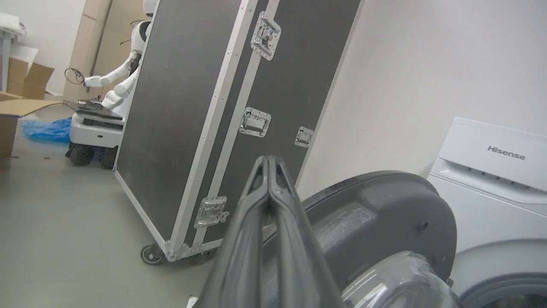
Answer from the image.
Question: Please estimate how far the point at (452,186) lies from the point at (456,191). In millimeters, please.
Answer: About 12mm, straight-line.

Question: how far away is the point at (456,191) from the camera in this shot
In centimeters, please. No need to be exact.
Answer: That's 40cm.

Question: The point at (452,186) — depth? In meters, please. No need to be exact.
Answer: Maybe 0.41m.

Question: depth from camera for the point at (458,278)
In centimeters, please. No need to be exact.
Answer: The camera is 39cm from the point at (458,278).

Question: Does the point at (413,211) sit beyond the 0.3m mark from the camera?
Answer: no

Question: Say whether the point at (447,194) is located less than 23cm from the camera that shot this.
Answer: no

